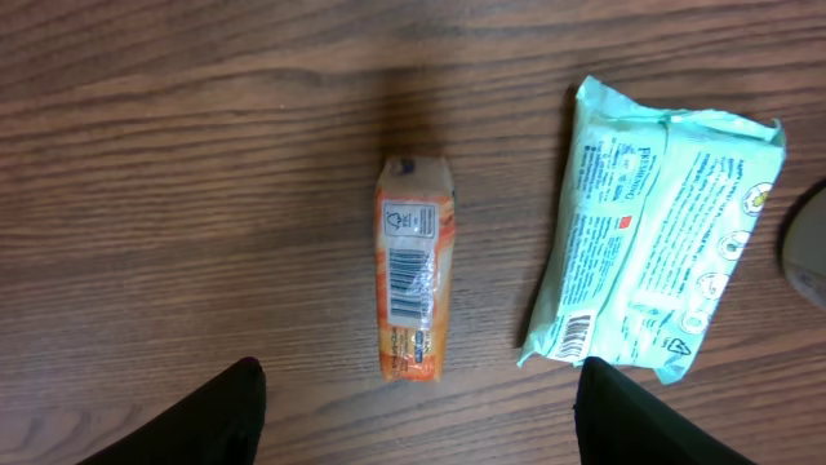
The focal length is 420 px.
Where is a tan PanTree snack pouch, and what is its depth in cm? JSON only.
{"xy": [414, 193], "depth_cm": 13.0}
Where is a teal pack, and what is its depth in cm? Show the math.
Pixel: (673, 172)
Opposite edges: (557, 221), (736, 260)
Size in the image = √((736 - 557)² + (260 - 221)²) = 183 px
Real size ≈ 6.9 cm
Distance from the camera = focal length × real size / size in the image = 420 × 6.9 / 183 = 15.8 cm
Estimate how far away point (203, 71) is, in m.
0.166
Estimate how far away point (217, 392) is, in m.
0.076
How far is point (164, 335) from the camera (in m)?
0.215
